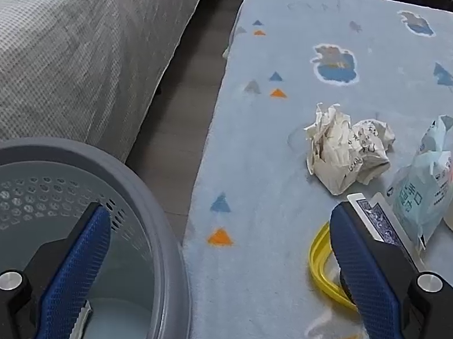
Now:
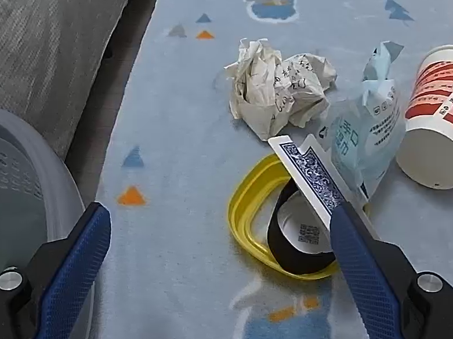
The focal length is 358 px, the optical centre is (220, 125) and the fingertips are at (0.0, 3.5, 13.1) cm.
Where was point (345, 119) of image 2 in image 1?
[411, 182]
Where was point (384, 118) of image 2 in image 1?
[442, 183]
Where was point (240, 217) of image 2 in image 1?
[315, 259]
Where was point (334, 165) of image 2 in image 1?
[398, 219]
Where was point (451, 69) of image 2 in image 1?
out of view
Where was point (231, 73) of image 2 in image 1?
[309, 134]
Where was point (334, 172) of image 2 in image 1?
[397, 225]
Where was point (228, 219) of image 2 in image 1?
[307, 261]
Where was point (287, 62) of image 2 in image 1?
[357, 127]
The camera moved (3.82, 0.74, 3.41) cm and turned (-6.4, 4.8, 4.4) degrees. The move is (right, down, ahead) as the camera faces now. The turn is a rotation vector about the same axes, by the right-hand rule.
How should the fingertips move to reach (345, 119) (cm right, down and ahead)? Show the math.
Same point in image 1: (411, 182)
Lens distortion: too large to triangulate
Depth ≈ 16.5 cm
Right of the camera ≈ 6.0 cm
Down from the camera ≈ -0.3 cm
Offset = (right, down, depth) - fingertips = (6.0, -0.3, 16.5) - (0.0, 3.5, 13.1) = (6.0, -3.8, 3.4) cm
If I closed now, would that point be between the fingertips? no
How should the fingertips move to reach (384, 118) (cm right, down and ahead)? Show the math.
Same point in image 1: (442, 183)
Lens distortion: too large to triangulate
Depth ≈ 15.5 cm
Right of the camera ≈ 7.7 cm
Down from the camera ≈ -0.3 cm
Offset = (right, down, depth) - fingertips = (7.7, -0.3, 15.5) - (0.0, 3.5, 13.1) = (7.7, -3.8, 2.4) cm
If I closed now, would that point be between the fingertips? no
